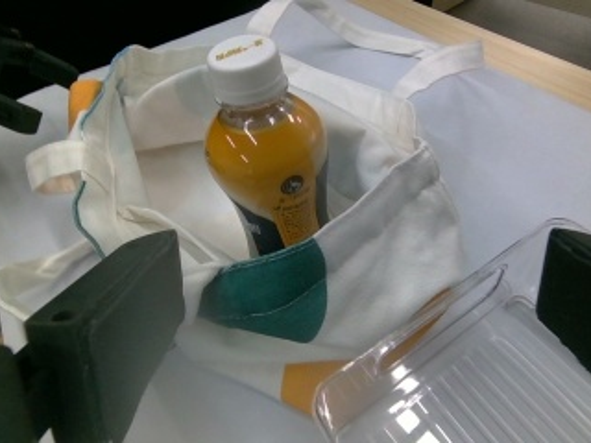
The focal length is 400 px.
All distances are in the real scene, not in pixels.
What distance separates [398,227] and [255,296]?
0.239ft

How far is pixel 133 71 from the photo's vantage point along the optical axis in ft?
1.119

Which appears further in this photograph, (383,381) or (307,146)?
(383,381)

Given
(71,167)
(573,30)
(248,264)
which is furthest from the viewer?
(573,30)

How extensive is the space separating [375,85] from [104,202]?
0.959ft

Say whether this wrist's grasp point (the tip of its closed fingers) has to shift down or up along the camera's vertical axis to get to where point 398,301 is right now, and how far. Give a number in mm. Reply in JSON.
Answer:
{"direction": "down", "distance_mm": 31}

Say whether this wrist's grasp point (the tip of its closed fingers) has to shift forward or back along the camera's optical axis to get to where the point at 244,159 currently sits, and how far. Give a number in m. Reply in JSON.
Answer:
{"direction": "forward", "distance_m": 0.065}

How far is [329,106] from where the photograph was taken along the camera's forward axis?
0.261m

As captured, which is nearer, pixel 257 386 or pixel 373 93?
pixel 257 386

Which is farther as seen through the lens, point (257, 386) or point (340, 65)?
point (340, 65)

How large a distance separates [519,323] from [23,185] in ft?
1.459

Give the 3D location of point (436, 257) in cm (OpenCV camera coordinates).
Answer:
(6.8, 1.7, 19.0)

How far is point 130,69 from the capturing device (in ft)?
1.107

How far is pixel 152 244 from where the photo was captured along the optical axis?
0.086 m

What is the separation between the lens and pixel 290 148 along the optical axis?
6.93 inches

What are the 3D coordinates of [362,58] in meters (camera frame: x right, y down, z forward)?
(0.079, -0.191, 0.462)

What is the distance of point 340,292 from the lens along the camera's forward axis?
174 millimetres

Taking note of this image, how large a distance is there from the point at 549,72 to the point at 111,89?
0.444 metres

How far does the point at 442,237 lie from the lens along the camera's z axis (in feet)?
0.636

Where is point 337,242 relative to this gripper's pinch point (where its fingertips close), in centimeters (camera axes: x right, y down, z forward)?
(0.1, 0.2, 5.5)

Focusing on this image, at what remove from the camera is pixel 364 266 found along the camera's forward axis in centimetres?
17.8

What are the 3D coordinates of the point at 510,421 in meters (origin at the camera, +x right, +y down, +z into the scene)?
(0.116, 0.108, 0.207)

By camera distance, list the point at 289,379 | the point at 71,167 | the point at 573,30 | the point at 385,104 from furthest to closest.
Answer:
the point at 573,30, the point at 385,104, the point at 71,167, the point at 289,379

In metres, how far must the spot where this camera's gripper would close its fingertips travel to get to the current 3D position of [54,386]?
0.074

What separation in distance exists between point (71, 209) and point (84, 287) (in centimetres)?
34.2

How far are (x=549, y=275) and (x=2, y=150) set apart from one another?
52.2 centimetres

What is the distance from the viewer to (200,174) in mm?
367
